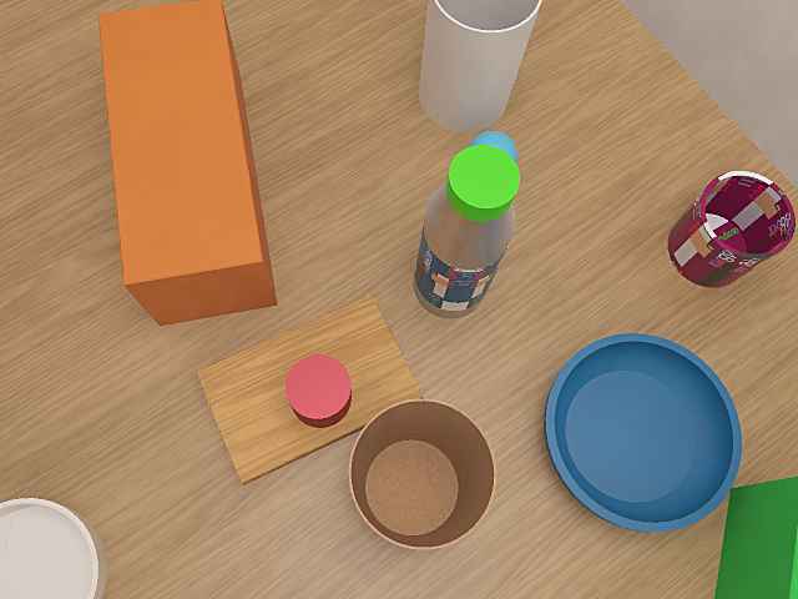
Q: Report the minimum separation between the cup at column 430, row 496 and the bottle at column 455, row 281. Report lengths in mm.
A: 65 mm
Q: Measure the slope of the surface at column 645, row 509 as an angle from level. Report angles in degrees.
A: 44°
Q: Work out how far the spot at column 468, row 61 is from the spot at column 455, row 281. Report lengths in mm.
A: 123 mm
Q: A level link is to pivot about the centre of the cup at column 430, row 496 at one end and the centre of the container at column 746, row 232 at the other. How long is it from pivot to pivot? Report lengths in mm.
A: 229 mm
